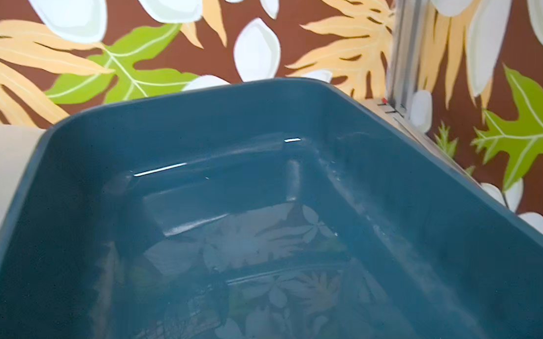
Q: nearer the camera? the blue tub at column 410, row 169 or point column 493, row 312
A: point column 493, row 312
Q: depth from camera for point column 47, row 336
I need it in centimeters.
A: ~17.7 centimeters
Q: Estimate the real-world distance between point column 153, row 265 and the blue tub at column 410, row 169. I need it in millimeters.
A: ~197 millimeters
